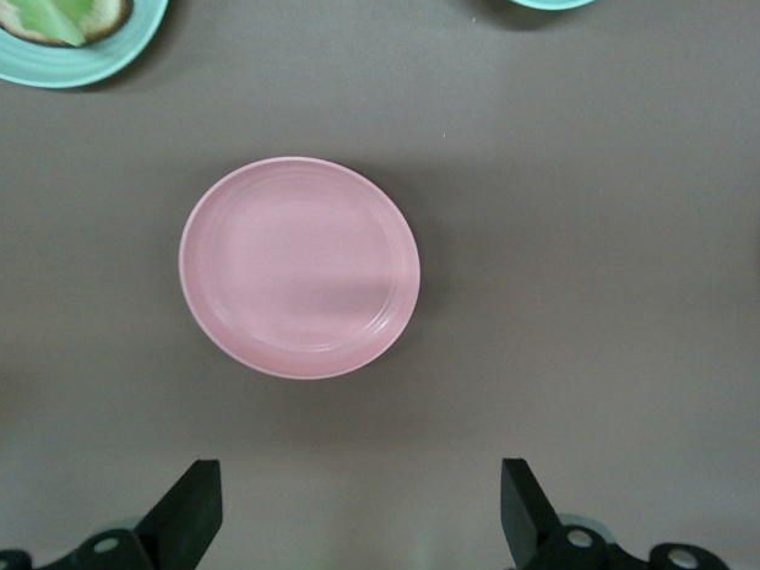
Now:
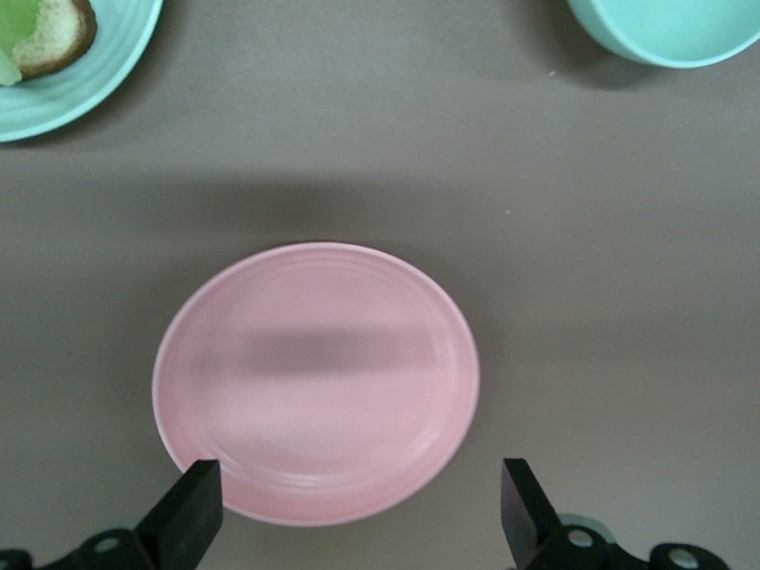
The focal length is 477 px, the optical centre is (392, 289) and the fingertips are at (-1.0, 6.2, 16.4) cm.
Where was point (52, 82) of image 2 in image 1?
[106, 44]
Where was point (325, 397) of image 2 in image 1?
[307, 282]
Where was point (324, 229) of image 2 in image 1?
[299, 147]
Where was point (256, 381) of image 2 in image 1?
[255, 269]
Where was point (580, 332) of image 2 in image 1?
[511, 236]
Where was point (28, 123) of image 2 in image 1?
[91, 72]
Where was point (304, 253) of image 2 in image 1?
[281, 164]
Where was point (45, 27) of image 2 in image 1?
[100, 5]
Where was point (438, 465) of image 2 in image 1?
[394, 338]
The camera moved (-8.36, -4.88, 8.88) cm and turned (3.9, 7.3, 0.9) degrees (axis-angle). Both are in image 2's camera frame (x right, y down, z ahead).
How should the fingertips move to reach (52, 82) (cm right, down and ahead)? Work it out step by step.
Match in image 1: (106, 44)
Lens distortion: small, but the point shifts too little to triangulate reliably
Estimated depth: about 22.8 cm
Right of the camera: about -16.5 cm
Down from the camera: about -10.0 cm
From the fingertips = (right, down, depth) - fingertips = (-16.5, -10.0, 22.8) - (-1.0, 6.2, 16.4) = (-15.5, -16.2, 6.4) cm
Would the fingertips close on that exact spot? no
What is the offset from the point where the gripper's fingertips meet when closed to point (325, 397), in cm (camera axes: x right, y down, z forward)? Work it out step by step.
Match in image 1: (307, 282)
Lens distortion: small
Corrected for the turn = (307, 282) rotated by (-3.9, -7.3, -0.9) degrees = (242, 317)
Parallax in x = 242 - 325 = -83 px
Pixels from centre = 242 - 392 = -150 px
Depth = (focal length * move right - pixels from centre * move ahead) / parallax = (477 * (-8.36) - (-150) * 8.88) / (-83) = (-3987.72 - (-1332)) / (-83) = -2655.72 / (-83) = 32.0 cm
Right of the camera = (x - centre x) * depth / focal length = (325 - 392) * 32.0 / 477 = -4.5 cm
Down from the camera = (y - centre y) * depth / focal length = (397 - 289) * 32.0 / 477 = 7.2 cm
From the fingertips = (right, down, depth) - fingertips = (-4.5, 7.2, 32.0) - (-1.0, 6.2, 16.4) = (-3.5, 1.0, 15.6) cm
Would the fingertips close on that exact spot? no
